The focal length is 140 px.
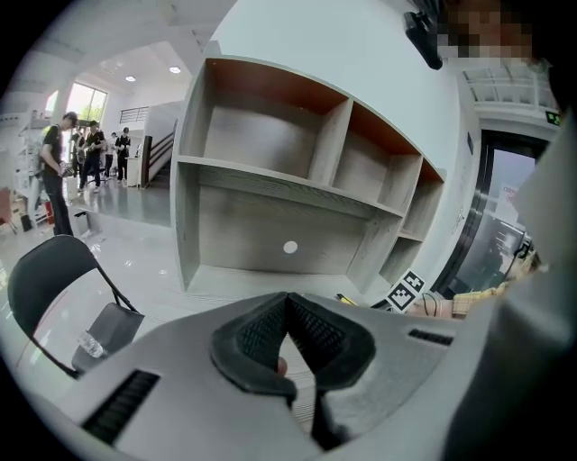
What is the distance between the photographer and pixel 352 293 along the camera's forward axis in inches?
18.58

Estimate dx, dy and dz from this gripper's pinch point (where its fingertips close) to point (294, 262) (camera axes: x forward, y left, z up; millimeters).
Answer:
(393, -17, -76)

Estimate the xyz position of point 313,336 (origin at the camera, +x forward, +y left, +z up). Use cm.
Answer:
(6.9, -1.5, -6.6)

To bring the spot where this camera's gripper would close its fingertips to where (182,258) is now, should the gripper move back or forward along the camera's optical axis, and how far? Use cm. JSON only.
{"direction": "forward", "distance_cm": 16.9}

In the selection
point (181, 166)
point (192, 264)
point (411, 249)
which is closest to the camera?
point (181, 166)

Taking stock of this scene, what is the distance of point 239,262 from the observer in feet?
1.489

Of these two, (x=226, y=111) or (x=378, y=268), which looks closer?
(x=226, y=111)

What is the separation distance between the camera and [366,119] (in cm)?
26.4

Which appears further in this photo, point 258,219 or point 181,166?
point 258,219

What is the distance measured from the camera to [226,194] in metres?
0.357

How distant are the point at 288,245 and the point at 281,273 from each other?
0.397ft

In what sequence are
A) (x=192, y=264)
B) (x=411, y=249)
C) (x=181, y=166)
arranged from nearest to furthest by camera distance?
(x=181, y=166), (x=192, y=264), (x=411, y=249)

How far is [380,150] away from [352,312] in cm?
56.4

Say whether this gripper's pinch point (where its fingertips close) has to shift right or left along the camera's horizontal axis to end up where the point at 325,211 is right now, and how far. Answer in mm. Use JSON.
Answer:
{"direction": "right", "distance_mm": 121}

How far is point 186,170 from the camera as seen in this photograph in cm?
23.3

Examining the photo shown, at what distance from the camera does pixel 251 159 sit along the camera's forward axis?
1.110ft

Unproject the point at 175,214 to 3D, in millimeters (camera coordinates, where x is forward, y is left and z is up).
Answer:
(227, 225, 27)

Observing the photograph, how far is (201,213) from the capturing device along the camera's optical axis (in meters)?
0.361

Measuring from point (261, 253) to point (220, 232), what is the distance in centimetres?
15.1

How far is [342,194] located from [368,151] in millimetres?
270

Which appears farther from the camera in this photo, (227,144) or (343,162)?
(343,162)

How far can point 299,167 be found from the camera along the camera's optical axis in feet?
1.231

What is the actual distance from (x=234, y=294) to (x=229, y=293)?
16mm

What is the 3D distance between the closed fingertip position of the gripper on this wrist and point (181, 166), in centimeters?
29.3

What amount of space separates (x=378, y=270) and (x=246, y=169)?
20.55 inches

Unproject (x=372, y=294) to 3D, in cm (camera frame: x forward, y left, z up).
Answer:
(48.3, -35.7, -28.1)

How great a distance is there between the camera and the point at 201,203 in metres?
0.350
